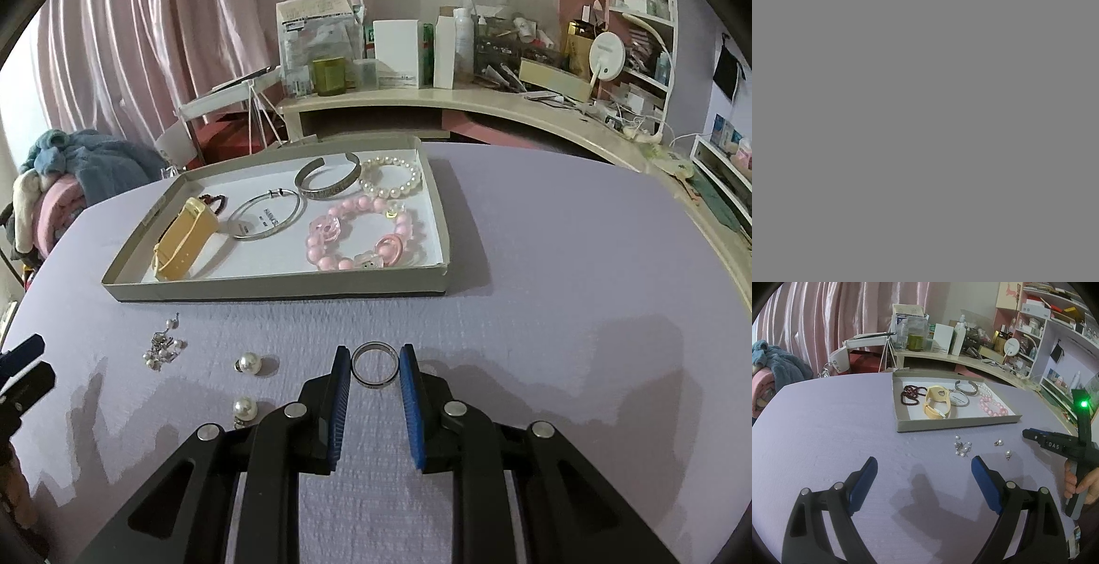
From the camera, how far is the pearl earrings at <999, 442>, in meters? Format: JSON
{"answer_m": 0.219}
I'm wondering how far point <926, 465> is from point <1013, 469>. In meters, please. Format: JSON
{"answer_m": 0.154}
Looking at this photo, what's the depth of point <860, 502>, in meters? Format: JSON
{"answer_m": 0.067}
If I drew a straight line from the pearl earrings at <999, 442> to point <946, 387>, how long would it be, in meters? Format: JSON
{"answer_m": 0.206}
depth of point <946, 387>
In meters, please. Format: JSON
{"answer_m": 0.353}
